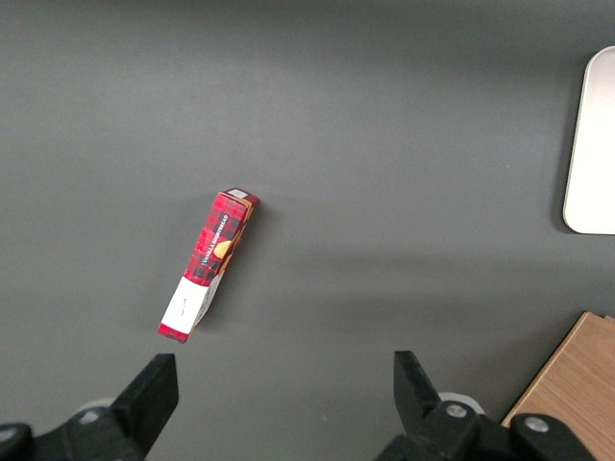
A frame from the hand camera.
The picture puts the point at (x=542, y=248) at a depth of 573 mm.
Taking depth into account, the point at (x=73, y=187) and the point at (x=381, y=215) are 458 mm apart.
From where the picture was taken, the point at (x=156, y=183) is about 546 mm away.
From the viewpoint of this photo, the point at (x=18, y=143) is 536 mm away.
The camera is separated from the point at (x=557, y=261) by 578 mm.
